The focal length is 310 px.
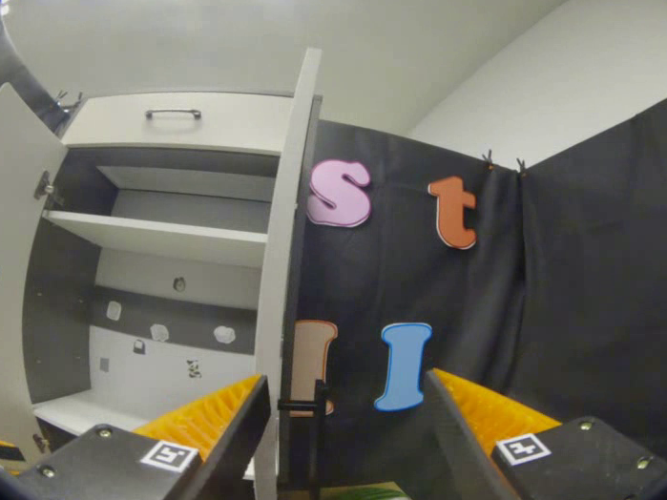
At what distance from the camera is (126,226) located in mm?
365

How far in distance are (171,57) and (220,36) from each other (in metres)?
0.30

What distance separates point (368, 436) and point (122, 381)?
1.976 feet

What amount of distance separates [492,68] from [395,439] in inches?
65.66

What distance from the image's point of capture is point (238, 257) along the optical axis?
19.58 inches

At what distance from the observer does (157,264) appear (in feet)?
1.96

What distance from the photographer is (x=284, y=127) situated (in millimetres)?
428

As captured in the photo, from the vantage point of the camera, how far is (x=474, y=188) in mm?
766

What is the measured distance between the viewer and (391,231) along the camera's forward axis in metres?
0.72

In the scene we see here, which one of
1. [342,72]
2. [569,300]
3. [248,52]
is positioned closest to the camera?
[569,300]

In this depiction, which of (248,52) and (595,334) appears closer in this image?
(595,334)

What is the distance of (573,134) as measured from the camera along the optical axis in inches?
25.38

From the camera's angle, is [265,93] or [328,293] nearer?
[265,93]

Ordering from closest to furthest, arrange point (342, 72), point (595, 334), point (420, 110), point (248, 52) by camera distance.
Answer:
point (595, 334) → point (248, 52) → point (342, 72) → point (420, 110)

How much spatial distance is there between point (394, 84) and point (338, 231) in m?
1.19

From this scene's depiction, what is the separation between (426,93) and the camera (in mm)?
1412

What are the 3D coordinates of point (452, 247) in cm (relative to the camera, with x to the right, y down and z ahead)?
(29.3, -0.6, 71.3)

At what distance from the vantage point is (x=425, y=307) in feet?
2.24

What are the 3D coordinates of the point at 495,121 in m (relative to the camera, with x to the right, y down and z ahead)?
(0.638, -0.578, 0.993)

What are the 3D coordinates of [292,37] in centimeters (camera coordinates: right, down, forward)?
(-19.7, -110.5, 108.4)

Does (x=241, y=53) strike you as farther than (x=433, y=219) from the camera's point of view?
Yes

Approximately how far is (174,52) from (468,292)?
171.5 cm

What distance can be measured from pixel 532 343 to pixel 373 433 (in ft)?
1.53
